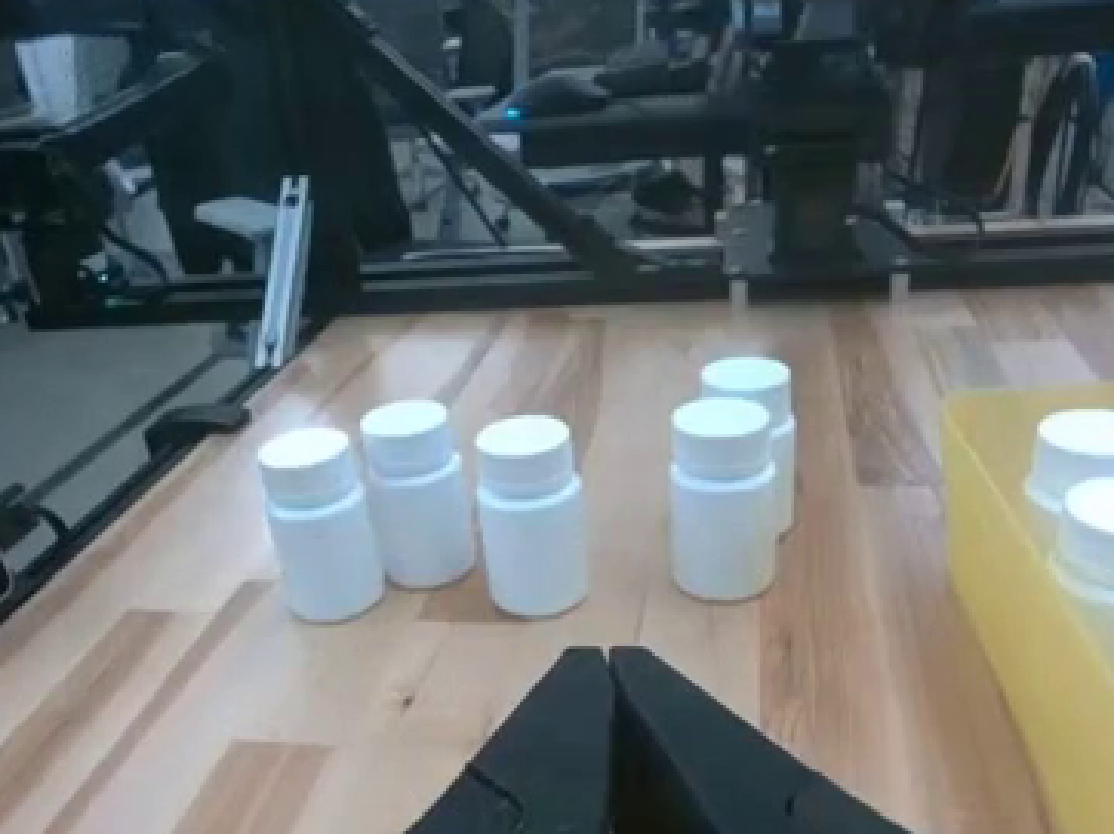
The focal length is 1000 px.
Question: For a 0.02m opening, is the round cap @ (407,432) narrow enough?
Answer: No.

Question: how long is the bottle @ (318,512)
Answer: 0.076m.

Question: In this image, is the bottle @ (318,512) narrower than 0.08m?
Answer: Yes.

Question: depth of the bottle @ (318,512)
Answer: 0.380m.

